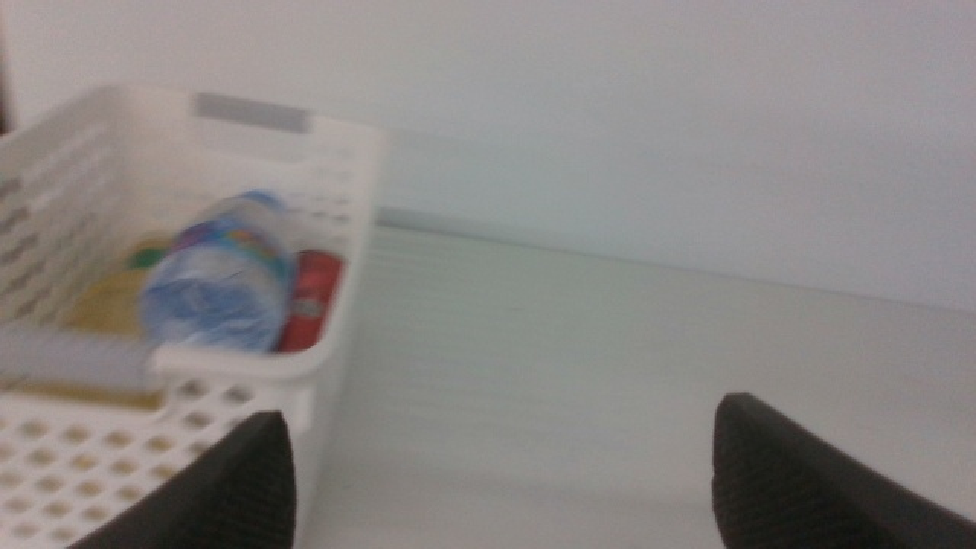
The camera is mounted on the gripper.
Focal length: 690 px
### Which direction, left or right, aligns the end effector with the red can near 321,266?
Left.

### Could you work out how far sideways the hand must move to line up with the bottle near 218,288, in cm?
Left 14.4 centimeters.

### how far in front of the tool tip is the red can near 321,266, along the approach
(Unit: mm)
About 325 millimeters.

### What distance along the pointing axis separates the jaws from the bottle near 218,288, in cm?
About 23.5 centimeters.

